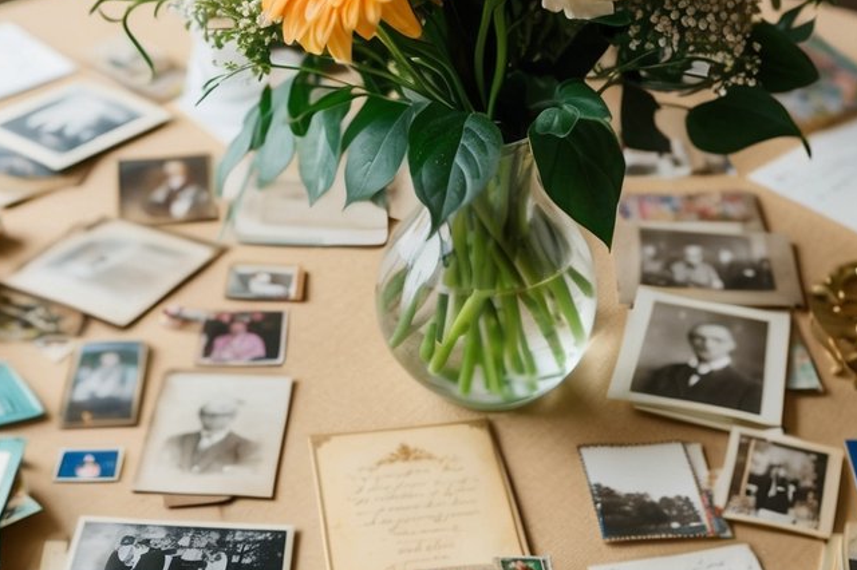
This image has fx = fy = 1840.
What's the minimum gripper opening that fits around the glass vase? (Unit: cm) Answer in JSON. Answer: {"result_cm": 10.6}
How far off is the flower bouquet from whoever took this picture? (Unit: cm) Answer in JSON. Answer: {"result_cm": 77.6}
